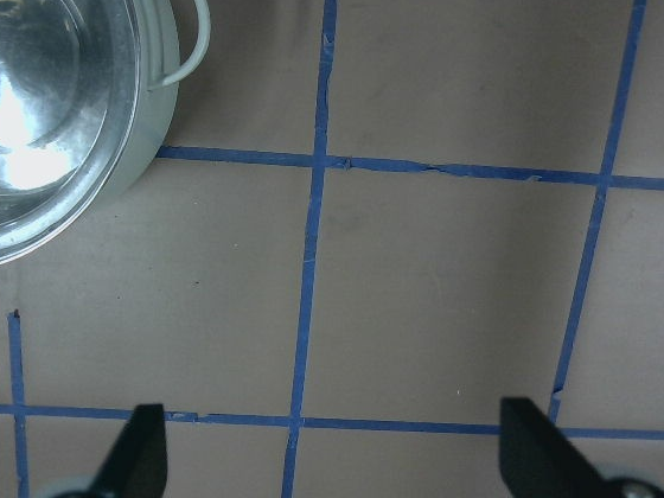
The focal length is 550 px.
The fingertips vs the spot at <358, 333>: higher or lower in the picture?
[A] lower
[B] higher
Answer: [A]
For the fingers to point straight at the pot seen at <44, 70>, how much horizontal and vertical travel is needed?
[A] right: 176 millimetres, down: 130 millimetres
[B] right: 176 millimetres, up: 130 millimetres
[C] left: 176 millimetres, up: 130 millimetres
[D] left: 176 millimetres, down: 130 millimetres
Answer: [C]
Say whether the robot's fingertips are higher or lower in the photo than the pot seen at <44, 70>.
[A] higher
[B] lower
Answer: [B]
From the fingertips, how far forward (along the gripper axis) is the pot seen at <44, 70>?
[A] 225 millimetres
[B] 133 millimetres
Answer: [A]
